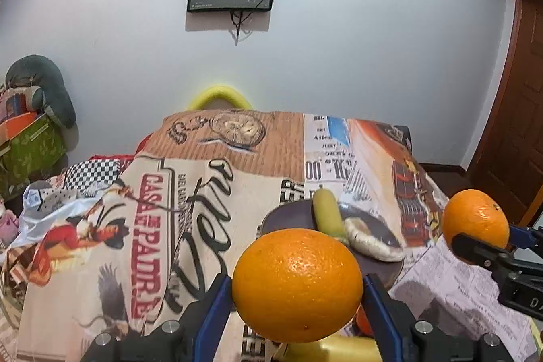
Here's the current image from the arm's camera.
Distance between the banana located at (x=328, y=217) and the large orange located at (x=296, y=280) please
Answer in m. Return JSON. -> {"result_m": 0.244}
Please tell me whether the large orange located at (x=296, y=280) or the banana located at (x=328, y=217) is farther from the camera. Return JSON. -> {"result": "banana"}
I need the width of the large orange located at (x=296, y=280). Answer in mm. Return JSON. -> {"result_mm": 58}
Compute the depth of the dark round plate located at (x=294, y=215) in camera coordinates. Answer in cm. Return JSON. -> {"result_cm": 36.0}
